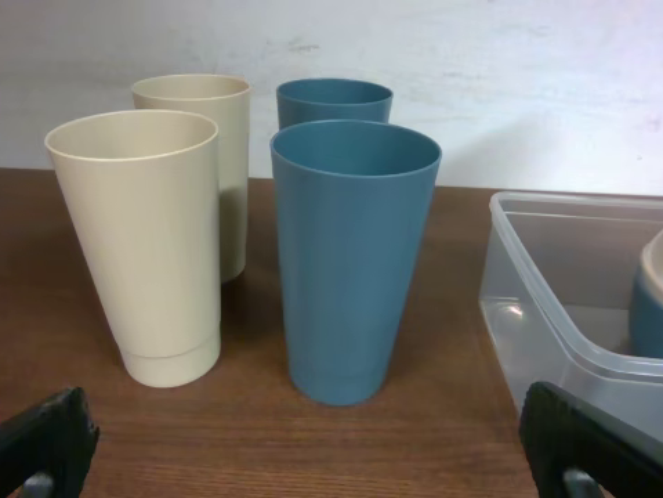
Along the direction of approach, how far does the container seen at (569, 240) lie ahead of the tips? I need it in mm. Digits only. 259
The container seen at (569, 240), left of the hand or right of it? right
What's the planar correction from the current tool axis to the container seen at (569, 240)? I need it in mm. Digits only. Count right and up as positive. (210, -80)
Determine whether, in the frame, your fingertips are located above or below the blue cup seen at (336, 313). below
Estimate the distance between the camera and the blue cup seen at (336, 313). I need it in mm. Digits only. 250
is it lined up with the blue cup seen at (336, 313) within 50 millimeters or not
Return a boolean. false
